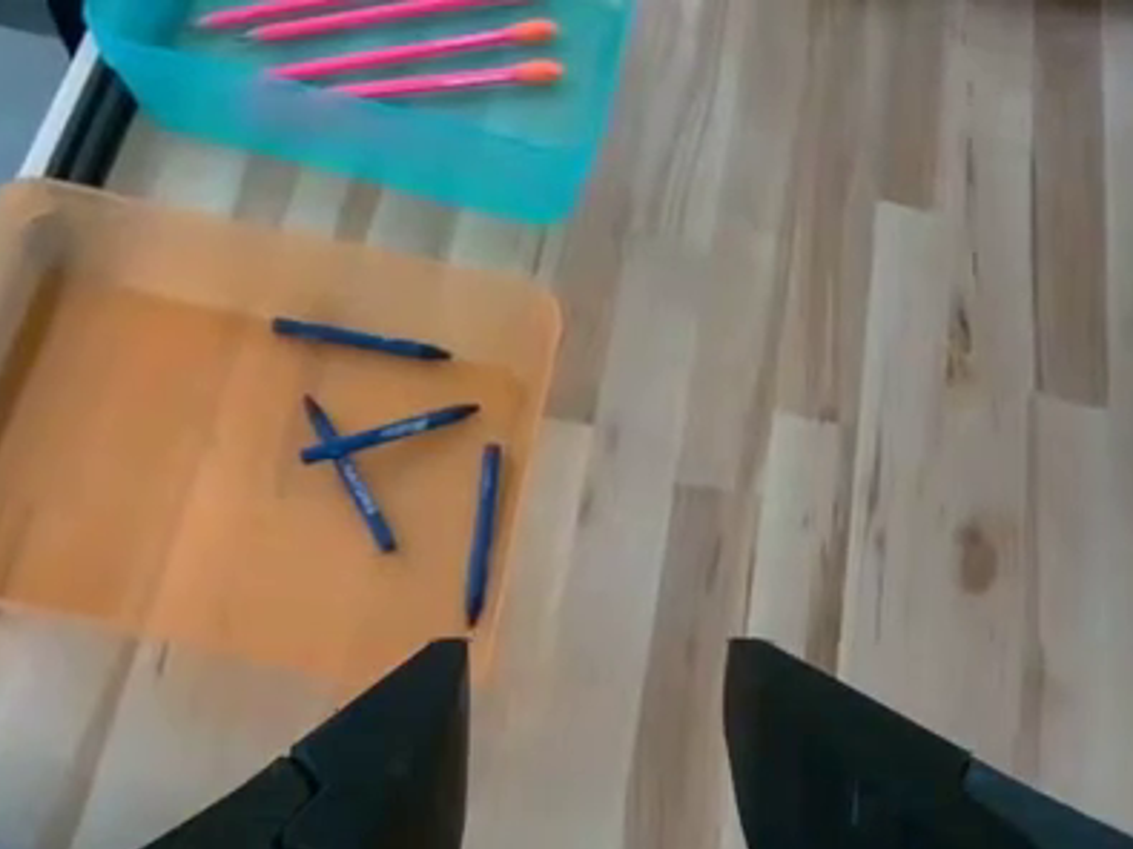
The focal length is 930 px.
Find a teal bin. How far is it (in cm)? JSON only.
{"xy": [494, 153], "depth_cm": 45.4}
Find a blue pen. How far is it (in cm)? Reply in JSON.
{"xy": [314, 411], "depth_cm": 44.8}
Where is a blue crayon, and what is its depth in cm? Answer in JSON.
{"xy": [334, 334], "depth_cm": 46.0}
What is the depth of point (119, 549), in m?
0.423
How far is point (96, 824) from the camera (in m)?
0.386
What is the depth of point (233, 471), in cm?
44.0
